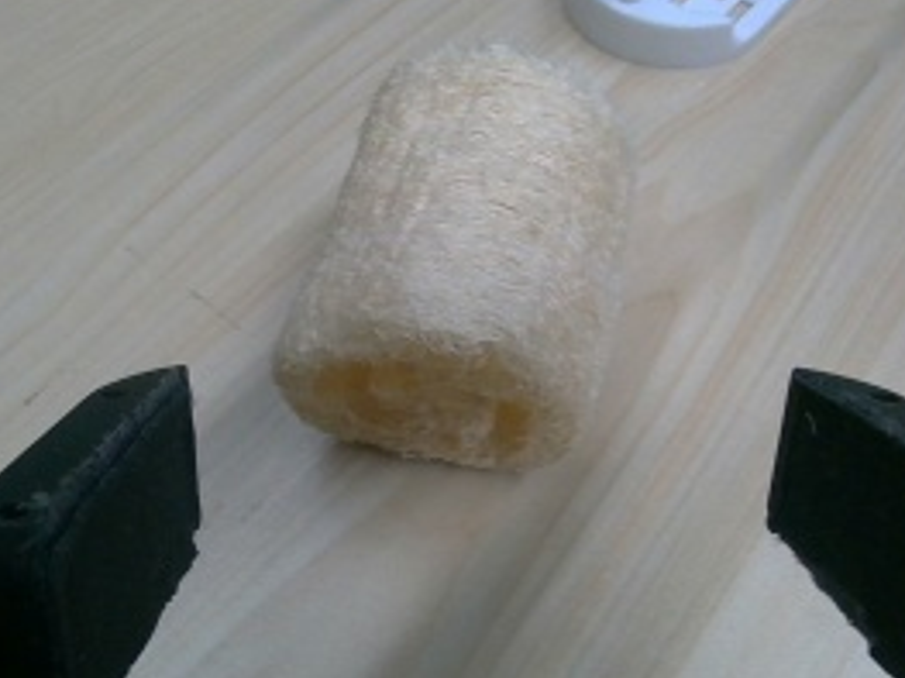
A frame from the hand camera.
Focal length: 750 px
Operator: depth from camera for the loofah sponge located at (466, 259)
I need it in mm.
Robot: About 128 mm
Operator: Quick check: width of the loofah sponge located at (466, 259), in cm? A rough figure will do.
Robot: About 6 cm
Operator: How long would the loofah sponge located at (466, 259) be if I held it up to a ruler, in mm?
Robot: About 85 mm
